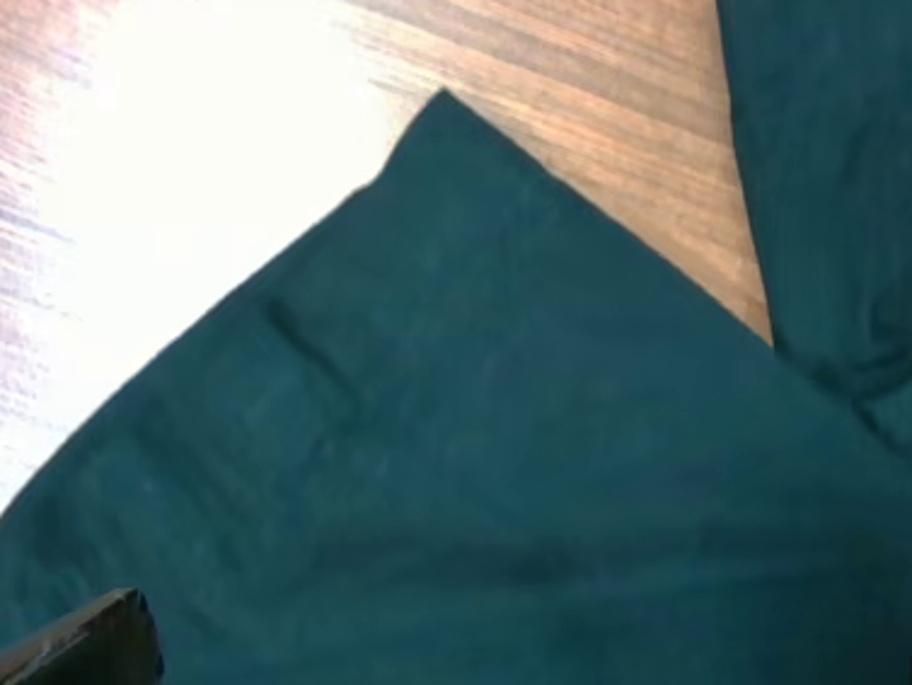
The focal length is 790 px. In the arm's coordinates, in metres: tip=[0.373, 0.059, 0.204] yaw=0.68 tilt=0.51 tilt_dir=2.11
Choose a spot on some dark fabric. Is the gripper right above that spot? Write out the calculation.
Dark fabric: pixel (569, 449)
Spot straight below the gripper: (495, 468)
Error right in the picture ≈ 0.028 m
Error up in the picture ≈ 0.007 m
Picture right, in the arm's axes = (cos(yaw), sin(yaw)) = (cos(0.68), sin(0.68)) = (0.778, 0.629)
Picture up, in the arm's axes = (-sin(yaw), cos(yaw)) = (-0.629, 0.778)
Move = error right × picture right + error up × picture up = 0.028 × (0.778, 0.629) + 0.007 × (-0.629, 0.778) = (0.017, 0.023) m
Target = tip + move = (0.373, 0.059) + (0.017, 0.023) = (0.390, 0.082) m
Length of the move = √(0.017² + 0.023²) = 0.029 m
Lined up (within 0.02 m)? 0.029 ≥ 0.02, so no
